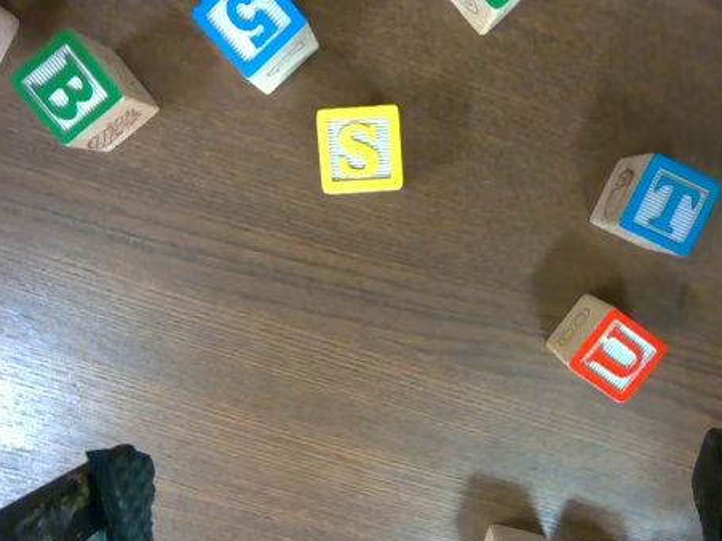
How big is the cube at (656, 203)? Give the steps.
Physical span ≈ 4.0 cm
Opposite edges: (609, 180), (701, 226)
Span in the image = √((701 − 609)² + (226 − 180)²) = 103 px
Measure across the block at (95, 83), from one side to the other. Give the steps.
Physical span ≈ 3.9 cm
Opposite edges: (46, 125), (122, 61)
Span in the image = √((122 − 46)² + (125 − 61)²) = 99 px
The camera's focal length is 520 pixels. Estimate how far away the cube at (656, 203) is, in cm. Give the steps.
Depth = focal length × physical span / span in the image = 520 × 4.0 / 103 = 20.2 cm
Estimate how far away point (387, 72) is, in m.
0.21
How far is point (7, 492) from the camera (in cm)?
24.6
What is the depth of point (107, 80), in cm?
18.5
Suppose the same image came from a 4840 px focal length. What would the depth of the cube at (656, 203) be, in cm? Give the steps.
Depth = focal length × physical span / span in the image = 4840 × 4.0 / 103 = 188.0 cm
